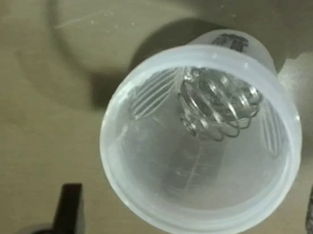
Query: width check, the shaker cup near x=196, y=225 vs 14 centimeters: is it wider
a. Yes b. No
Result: b
